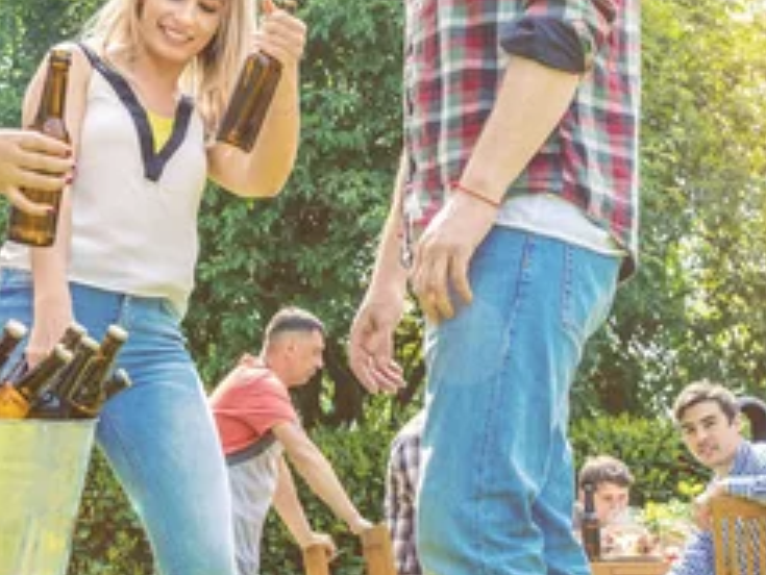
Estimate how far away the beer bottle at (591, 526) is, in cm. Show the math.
Opposite edges: (587, 483), (591, 560)
Actual size ≈ 38.5 cm
Size in pixels = √((591 - 587)² + (560 - 483)²) = 77 px
Focal length ≈ 2050 px
Depth = focal length · actual size / size in pixels = 2050 · 38.5 / 77 = 1025.0 cm
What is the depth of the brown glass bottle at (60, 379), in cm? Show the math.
Opposite edges: (79, 329), (45, 418)
Actual size ≈ 17.7 cm
Size in pixels = √((79 - 45)² + (418 - 329)²) = 95 px
Depth = focal length · actual size / size in pixels = 2050 · 17.7 / 95 = 381.9 cm
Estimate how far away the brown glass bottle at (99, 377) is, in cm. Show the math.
Opposite edges: (127, 333), (70, 418)
Actual size ≈ 19.2 cm
Size in pixels = √((127 - 70)² + (418 - 333)²) = 102 px
Depth = focal length · actual size / size in pixels = 2050 · 19.2 / 102 = 385.9 cm
